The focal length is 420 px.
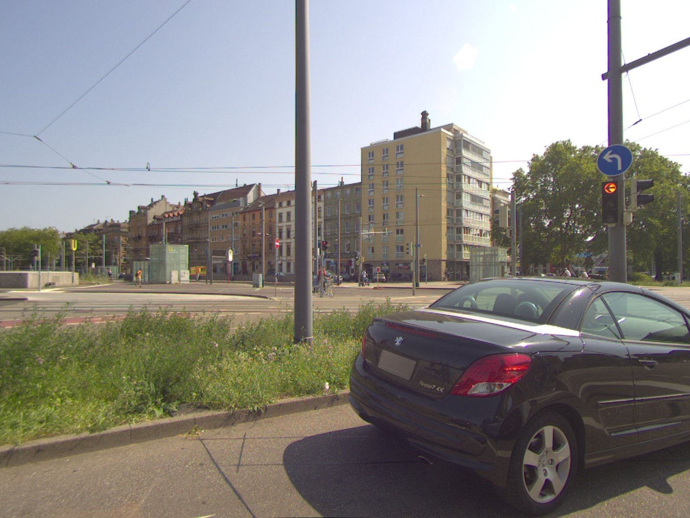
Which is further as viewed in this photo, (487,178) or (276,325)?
(487,178)

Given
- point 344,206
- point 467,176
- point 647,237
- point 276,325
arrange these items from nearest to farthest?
point 276,325, point 647,237, point 467,176, point 344,206

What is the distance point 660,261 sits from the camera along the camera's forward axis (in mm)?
71304

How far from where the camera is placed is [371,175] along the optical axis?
246 feet

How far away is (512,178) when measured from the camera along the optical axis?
6978cm

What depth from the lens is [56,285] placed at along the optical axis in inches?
1346

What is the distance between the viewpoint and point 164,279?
148 ft

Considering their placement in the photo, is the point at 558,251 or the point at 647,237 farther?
the point at 558,251

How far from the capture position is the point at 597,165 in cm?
892

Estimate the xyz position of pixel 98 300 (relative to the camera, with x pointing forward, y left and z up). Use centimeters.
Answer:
(1775, 1060, -172)

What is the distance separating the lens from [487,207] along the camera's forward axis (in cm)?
7764

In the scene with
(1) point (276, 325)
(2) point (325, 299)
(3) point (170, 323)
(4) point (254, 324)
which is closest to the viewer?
(3) point (170, 323)

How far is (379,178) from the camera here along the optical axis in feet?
243

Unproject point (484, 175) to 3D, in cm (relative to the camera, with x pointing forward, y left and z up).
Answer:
(7696, -2474, 1432)

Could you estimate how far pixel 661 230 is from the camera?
62.7 m

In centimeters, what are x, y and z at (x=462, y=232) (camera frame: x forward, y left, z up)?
(6990, -1900, 420)

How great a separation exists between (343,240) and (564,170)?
3699 centimetres

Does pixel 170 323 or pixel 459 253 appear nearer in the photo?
pixel 170 323

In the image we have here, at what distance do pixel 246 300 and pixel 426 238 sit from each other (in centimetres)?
5185

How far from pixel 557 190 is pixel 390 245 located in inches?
1005

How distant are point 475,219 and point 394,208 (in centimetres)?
1398

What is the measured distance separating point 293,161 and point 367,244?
2730 inches

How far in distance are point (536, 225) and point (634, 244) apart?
1249 centimetres
